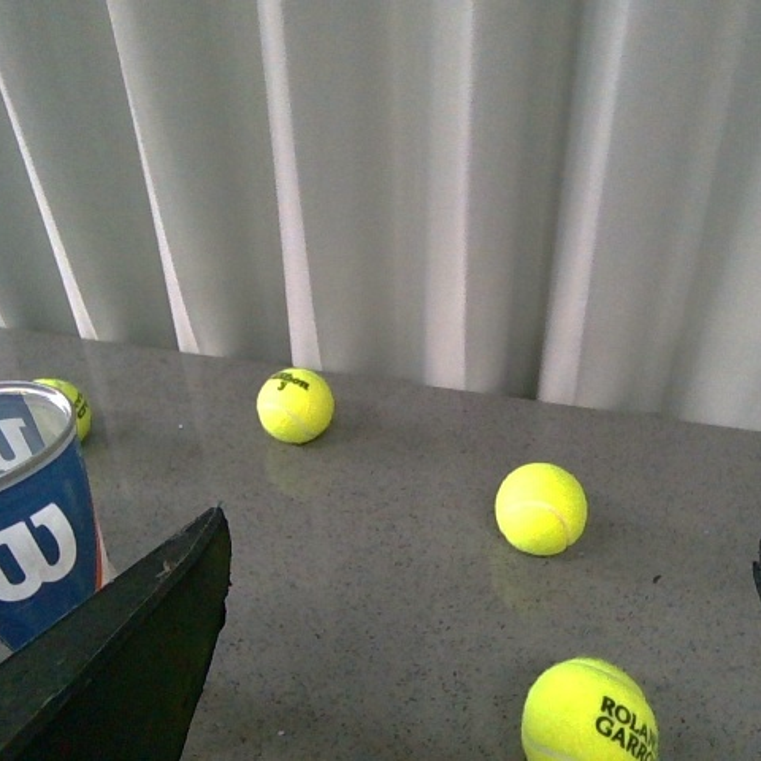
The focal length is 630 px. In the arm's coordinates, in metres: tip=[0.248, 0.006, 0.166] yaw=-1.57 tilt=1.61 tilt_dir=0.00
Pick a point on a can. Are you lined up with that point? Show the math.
Can: pixel (11, 508)
Going straight down, the gripper lands: below the picture
Gap right in the picture ≈ -0.161 m
Gap up in the picture ≈ 0.102 m
Picture right, in the arm's axes = (cos(yaw), sin(yaw)) = (cos(-1.57), sin(-1.57)) = (0.001, -1.000)
Picture up, in the arm's axes = (-sin(yaw), cos(yaw)) = (1.000, 0.001)
Move = gap right × picture right + gap up × picture up = -0.161 × (0.001, -1.000) + 0.102 × (1.000, 0.001) = (0.102, 0.161) m
Goal = tip + move = (0.248, 0.006) + (0.102, 0.161) = (0.350, 0.167) m
Length of the move = √(0.102² + 0.161²) = 0.191 m
Lined up (within 0.02 m)? 0.191 ≥ 0.02, so no
